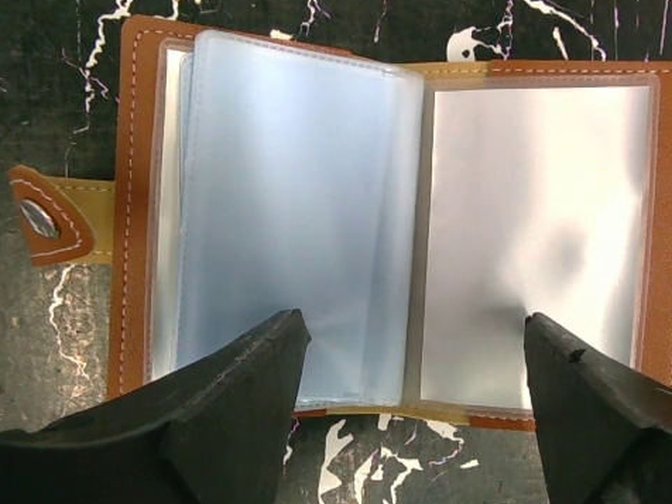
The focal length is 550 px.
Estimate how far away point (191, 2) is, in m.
0.15
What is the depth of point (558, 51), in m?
0.18
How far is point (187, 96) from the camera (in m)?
0.13
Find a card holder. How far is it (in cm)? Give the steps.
Location: (432, 204)
Opposite edges: (387, 409), (415, 64)
Apparent size = √((415 - 387)² + (409 - 64)²) = 346 px
True size ≈ 9.9 cm
Depth = focal length · true size / apparent size = 550 · 9.9 / 346 = 15.7 cm
